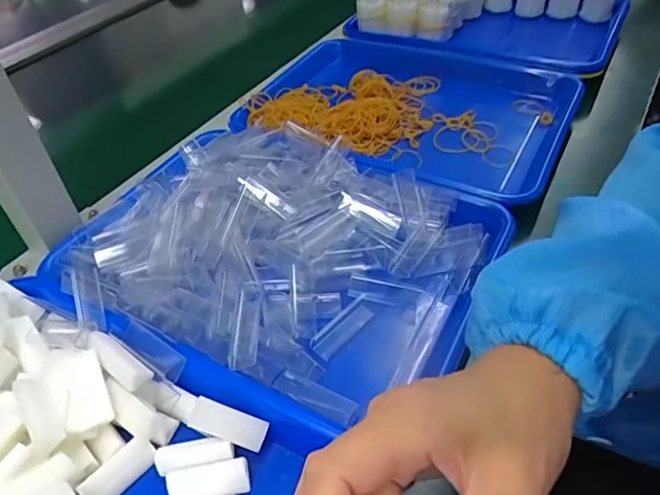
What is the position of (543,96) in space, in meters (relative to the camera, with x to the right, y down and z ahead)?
(0.241, -0.171, 0.590)

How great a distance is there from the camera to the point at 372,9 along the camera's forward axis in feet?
2.18

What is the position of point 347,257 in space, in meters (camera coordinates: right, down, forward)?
(0.013, 0.008, 0.394)

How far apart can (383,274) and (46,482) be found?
0.831ft

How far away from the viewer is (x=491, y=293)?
0.26m

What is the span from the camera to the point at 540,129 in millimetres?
547

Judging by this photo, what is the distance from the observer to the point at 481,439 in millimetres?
195

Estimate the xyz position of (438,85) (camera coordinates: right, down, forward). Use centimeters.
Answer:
(12.9, -19.5, 62.1)

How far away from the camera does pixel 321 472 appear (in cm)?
17.5

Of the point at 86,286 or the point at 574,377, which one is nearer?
the point at 574,377

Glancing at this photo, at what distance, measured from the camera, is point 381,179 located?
0.44m

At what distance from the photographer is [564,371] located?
0.23 m

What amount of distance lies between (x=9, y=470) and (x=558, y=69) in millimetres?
626

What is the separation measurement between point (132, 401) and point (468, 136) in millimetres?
409

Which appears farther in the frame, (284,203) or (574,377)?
(284,203)

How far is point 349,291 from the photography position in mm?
384

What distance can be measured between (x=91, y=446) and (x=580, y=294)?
289mm

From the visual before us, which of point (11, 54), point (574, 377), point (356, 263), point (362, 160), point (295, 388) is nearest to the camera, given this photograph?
point (574, 377)

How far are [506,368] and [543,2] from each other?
27.01 inches

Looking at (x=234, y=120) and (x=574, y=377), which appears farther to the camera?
(x=234, y=120)

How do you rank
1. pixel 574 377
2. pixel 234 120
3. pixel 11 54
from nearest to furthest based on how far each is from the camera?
pixel 574 377
pixel 234 120
pixel 11 54

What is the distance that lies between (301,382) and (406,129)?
1.031 ft

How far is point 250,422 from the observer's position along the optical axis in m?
0.31
